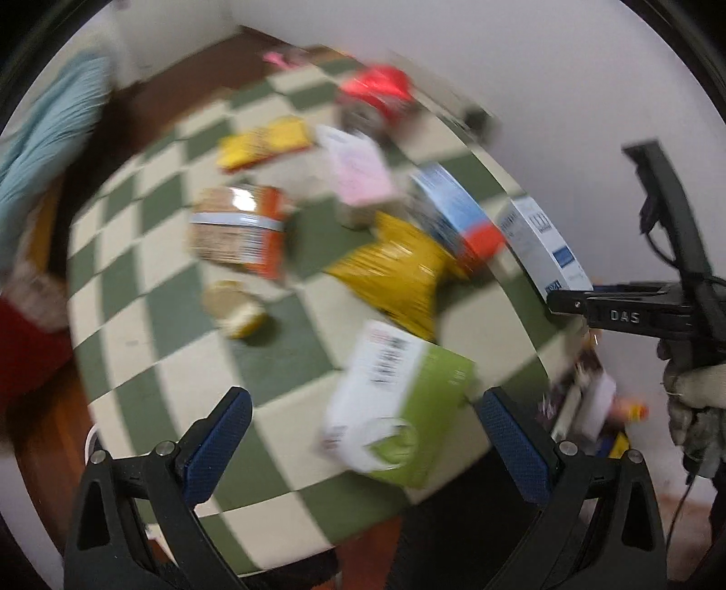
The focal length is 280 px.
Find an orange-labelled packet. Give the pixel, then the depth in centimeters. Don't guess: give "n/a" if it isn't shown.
(241, 226), 20.5 cm
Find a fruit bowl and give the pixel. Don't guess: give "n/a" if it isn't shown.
n/a
